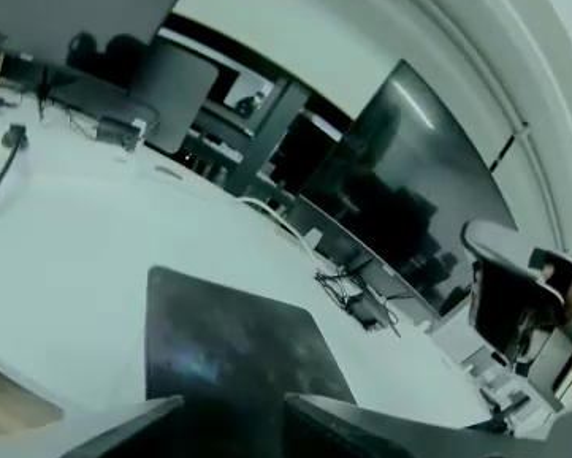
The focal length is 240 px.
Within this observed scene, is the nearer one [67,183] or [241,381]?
[241,381]

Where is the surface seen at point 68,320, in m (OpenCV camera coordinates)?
(-0.147, 0.057, 0.111)

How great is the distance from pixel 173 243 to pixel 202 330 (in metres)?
0.13

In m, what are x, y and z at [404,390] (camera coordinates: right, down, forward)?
(0.244, 0.289, 0.383)

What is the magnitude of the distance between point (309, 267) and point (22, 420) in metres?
0.54

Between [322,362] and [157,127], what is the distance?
0.60 m

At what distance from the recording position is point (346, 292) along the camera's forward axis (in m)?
0.58

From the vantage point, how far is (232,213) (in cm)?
51.2

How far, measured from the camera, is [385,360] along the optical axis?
429 mm

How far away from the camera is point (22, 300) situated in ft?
0.31

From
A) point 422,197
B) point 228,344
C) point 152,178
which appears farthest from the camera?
point 422,197

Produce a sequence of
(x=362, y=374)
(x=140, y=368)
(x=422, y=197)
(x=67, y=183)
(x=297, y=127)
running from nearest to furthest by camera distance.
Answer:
(x=140, y=368), (x=67, y=183), (x=362, y=374), (x=422, y=197), (x=297, y=127)

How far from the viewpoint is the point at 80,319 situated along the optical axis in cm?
11.8

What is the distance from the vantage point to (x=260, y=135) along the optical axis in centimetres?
86.4

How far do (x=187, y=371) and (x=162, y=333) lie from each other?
3.8cm

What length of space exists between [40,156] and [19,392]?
0.33 metres

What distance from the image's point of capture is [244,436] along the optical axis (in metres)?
0.13

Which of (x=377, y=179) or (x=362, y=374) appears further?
(x=377, y=179)

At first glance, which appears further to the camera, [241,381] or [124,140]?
[124,140]

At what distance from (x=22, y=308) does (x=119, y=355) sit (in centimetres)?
7.8

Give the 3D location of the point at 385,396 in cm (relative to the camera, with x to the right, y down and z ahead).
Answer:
(17.2, 25.1, 31.6)

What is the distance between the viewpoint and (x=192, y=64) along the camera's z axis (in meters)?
0.48

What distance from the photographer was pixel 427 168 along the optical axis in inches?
20.01
